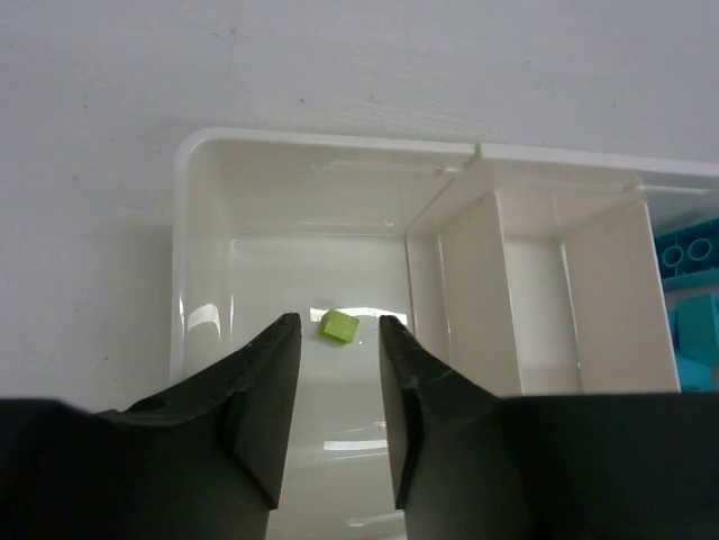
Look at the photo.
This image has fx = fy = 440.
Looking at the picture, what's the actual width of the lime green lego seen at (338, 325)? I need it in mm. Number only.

19

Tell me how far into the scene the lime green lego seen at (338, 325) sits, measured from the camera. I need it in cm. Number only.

23

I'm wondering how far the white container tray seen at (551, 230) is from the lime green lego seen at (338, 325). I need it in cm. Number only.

14

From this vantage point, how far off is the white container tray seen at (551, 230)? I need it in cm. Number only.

27

